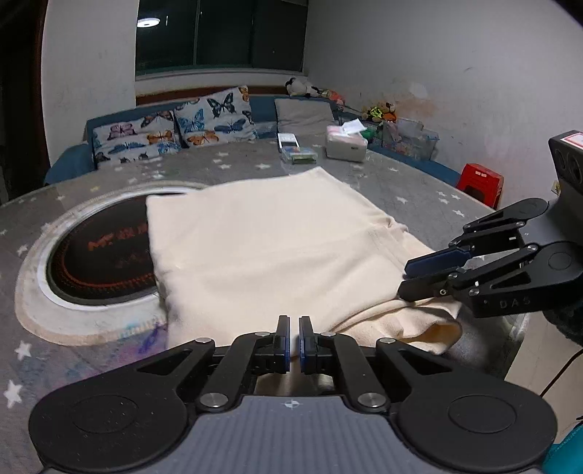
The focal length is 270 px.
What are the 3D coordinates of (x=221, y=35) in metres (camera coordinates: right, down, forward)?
(-0.772, -2.372, 2.126)

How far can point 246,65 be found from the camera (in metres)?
2.50

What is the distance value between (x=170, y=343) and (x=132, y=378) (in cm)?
10.9

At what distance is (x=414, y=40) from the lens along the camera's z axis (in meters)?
1.63

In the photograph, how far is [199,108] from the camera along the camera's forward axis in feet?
5.62

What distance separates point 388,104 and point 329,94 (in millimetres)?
692

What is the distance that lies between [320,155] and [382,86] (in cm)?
223.6

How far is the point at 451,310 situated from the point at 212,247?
0.22 meters

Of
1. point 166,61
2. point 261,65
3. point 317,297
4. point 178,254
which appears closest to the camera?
point 317,297

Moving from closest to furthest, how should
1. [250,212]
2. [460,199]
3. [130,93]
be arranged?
1. [250,212]
2. [460,199]
3. [130,93]

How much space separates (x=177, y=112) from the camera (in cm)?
165.2

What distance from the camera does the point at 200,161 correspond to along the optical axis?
1.648 ft

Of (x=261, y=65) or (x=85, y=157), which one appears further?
(x=261, y=65)

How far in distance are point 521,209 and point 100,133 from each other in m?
2.10

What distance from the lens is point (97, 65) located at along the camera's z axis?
47.29 inches

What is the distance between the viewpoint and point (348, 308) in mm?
192

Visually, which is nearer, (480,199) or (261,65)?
(480,199)

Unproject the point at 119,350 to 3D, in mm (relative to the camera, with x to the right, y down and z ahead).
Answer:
(-126, 68, 158)

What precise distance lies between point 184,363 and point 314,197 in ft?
1.04

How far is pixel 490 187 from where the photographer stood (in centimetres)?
142.4

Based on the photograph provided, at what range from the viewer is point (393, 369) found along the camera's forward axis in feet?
0.25

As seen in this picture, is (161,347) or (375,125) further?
(375,125)

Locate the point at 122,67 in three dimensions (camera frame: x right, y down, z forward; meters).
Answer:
(-1.271, -1.406, 1.341)
